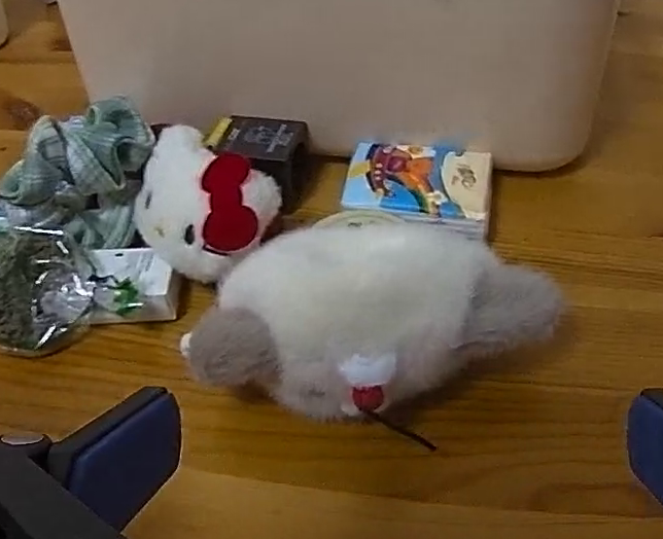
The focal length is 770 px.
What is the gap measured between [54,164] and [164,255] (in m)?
0.06

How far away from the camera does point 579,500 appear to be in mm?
247

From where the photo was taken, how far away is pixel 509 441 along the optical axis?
268 mm

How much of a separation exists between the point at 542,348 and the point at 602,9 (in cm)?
14.5

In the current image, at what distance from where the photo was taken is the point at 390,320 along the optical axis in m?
0.25

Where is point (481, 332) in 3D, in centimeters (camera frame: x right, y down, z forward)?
(5.0, 2.2, 25.6)

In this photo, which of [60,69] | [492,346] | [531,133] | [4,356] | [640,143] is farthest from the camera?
[60,69]

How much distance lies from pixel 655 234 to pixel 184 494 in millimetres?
236

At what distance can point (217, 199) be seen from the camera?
0.30 metres

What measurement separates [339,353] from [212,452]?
0.07 m

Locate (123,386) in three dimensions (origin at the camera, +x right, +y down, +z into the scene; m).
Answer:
(-0.084, 0.047, 0.299)

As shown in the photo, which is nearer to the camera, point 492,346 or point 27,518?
point 27,518

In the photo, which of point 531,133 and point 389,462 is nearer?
point 389,462

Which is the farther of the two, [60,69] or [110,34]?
[60,69]

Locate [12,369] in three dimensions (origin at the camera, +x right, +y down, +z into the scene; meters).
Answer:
(-0.136, 0.044, 0.307)

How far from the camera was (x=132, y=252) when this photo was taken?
0.33 meters

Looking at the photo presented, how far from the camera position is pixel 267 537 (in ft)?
0.81

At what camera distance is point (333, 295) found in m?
0.25

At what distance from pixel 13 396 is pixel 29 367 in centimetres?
1.5

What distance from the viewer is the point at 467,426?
274 mm

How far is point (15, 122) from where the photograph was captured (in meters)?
0.45

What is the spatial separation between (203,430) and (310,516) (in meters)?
0.06

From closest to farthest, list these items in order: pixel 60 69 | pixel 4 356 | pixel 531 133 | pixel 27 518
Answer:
1. pixel 27 518
2. pixel 4 356
3. pixel 531 133
4. pixel 60 69
